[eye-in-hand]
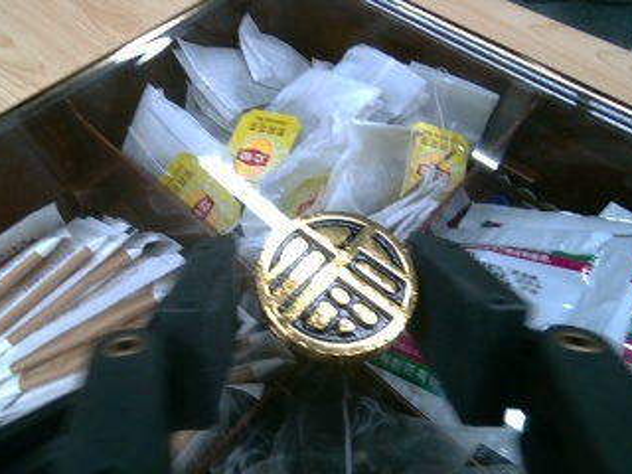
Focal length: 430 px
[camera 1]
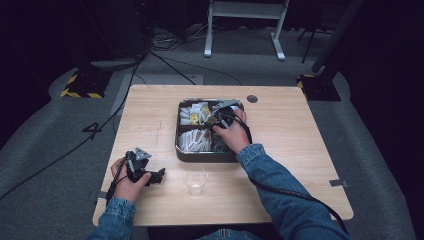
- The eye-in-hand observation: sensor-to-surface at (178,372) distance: 71 mm.
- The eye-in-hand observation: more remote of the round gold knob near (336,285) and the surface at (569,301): The surface at (569,301).
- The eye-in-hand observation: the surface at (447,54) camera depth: 178 mm.
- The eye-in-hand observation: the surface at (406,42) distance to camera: 186 mm.
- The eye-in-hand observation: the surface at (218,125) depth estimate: 166 mm.
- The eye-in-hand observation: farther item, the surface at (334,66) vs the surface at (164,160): The surface at (334,66).
